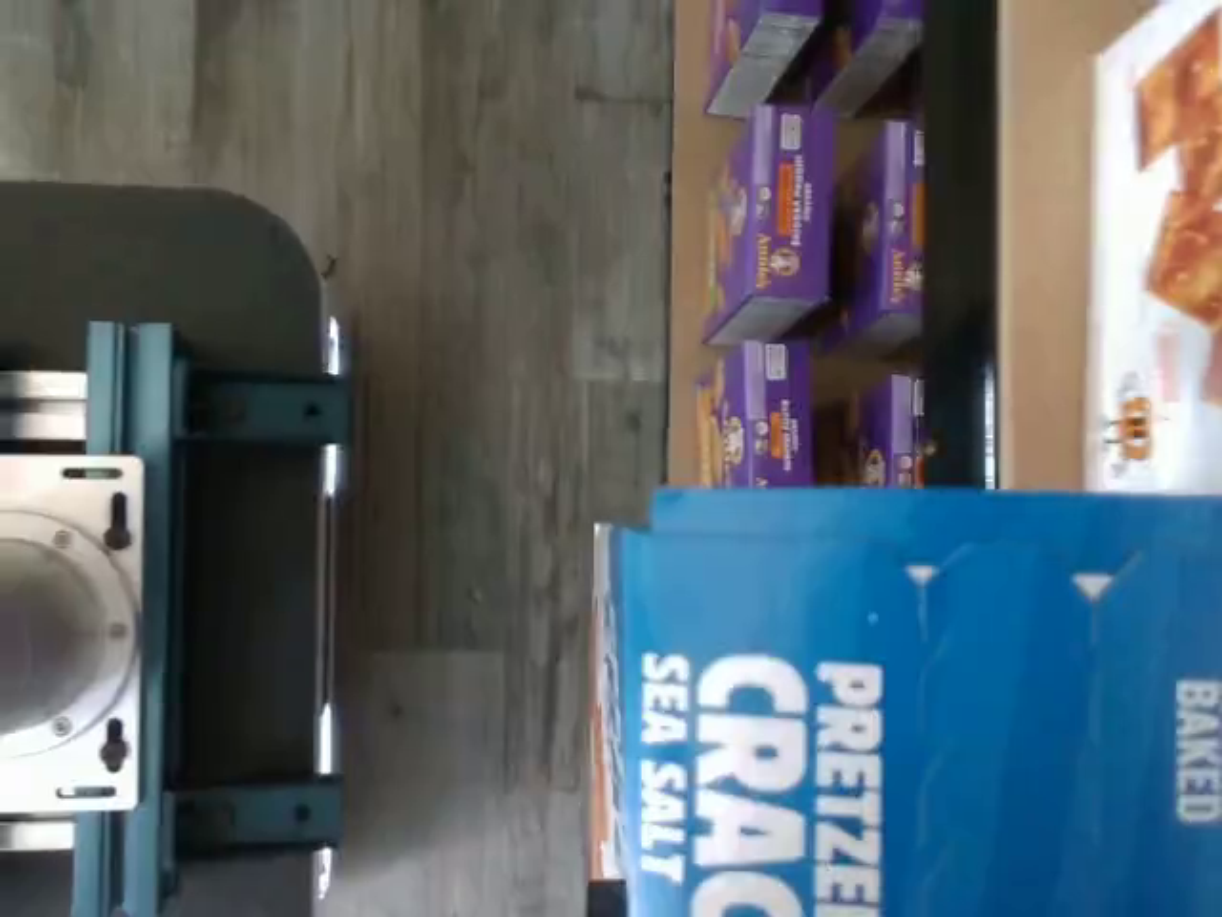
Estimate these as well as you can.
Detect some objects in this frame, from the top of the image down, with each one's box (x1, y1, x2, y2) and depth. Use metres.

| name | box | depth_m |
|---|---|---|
| purple cracker box | [706, 0, 823, 118] | 0.880 |
| purple cracker box | [705, 105, 836, 344] | 0.817 |
| purple cracker box | [821, 122, 924, 355] | 0.833 |
| purple cracker box | [712, 342, 813, 487] | 0.807 |
| purple cracker box | [859, 374, 915, 487] | 0.824 |

